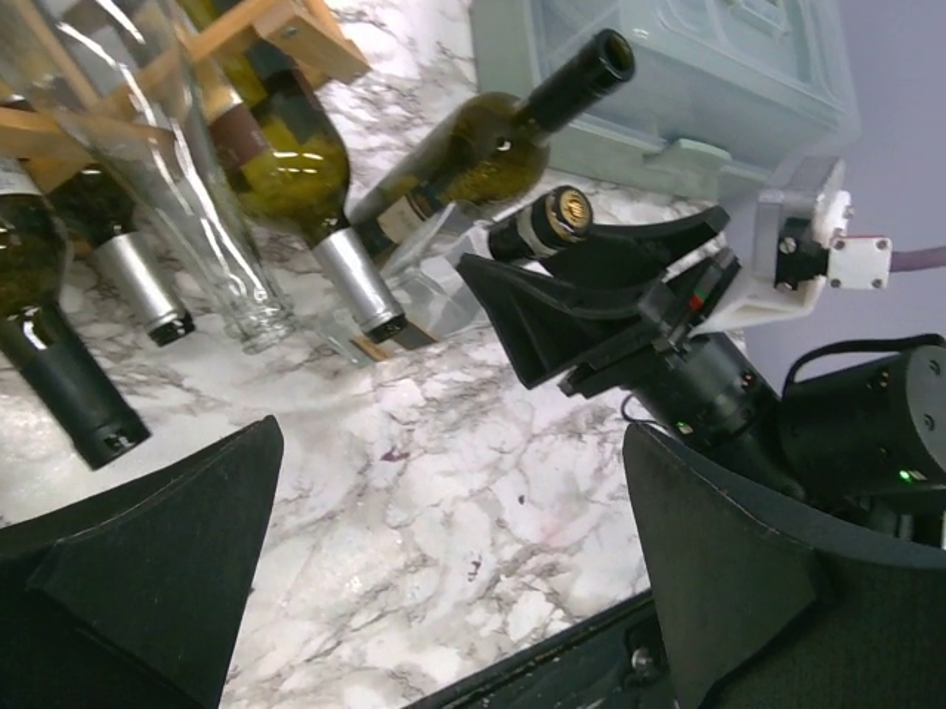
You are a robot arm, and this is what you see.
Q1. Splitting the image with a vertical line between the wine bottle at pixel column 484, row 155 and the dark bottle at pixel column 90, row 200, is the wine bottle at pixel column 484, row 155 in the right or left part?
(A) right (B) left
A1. (A)

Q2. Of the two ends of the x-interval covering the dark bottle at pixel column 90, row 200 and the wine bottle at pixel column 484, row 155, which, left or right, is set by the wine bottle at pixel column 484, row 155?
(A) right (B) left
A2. (A)

